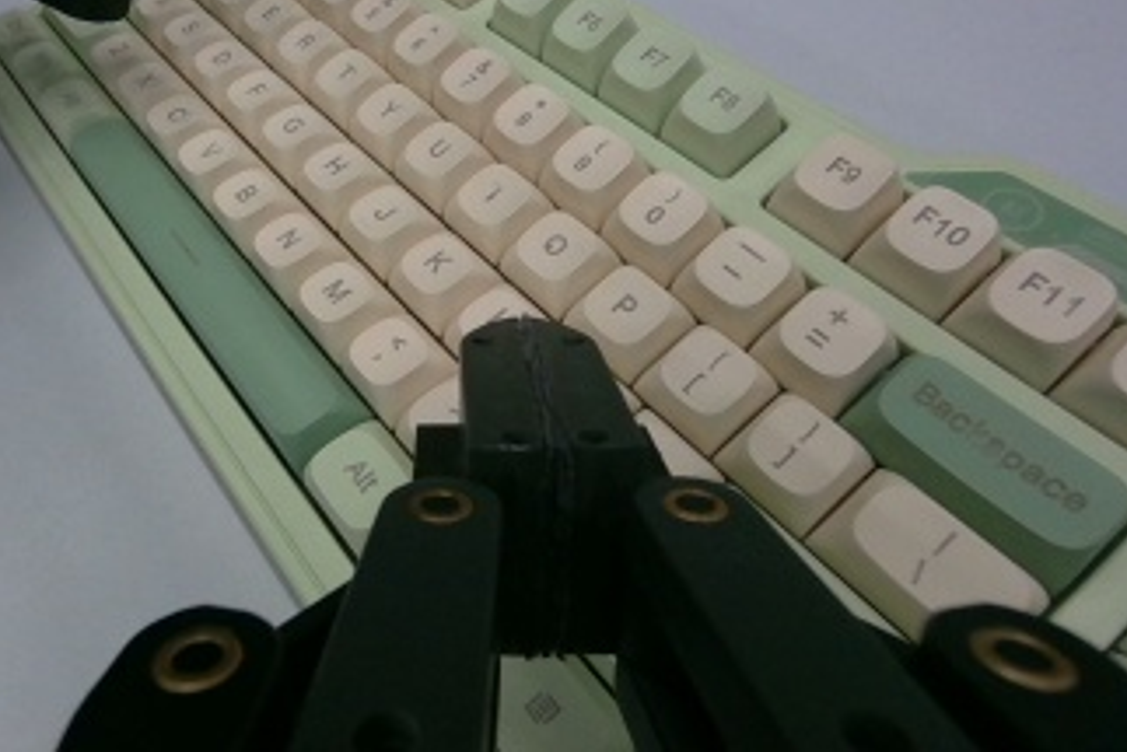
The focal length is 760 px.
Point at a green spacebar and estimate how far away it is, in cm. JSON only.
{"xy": [292, 389], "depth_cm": 14.5}
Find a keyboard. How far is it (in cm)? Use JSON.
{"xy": [390, 145], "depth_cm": 17.4}
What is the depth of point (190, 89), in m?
0.201
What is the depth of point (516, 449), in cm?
7.1
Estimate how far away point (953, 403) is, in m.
0.116
